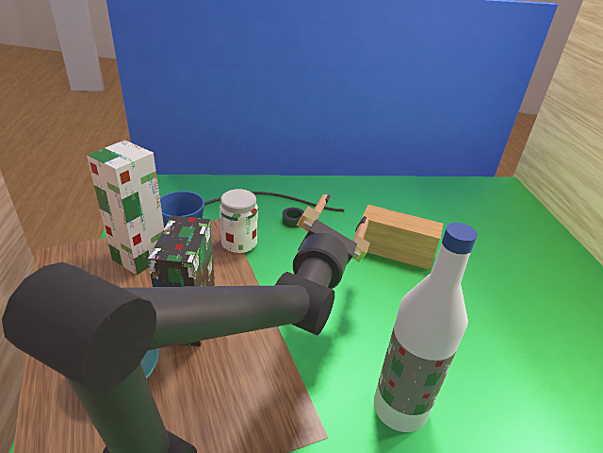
Which is nearest the camera out of pixel (370, 417) and the box at (128, 202)? Reply in plain English.
Pixel (370, 417) is in front.
Is the block at (401, 236) nearer than 40 cm to the camera or not? Yes or no?
No
which one closer to camera, the jar at (238, 221) or pixel (353, 26)? Reply in plain English.
Should be the jar at (238, 221).
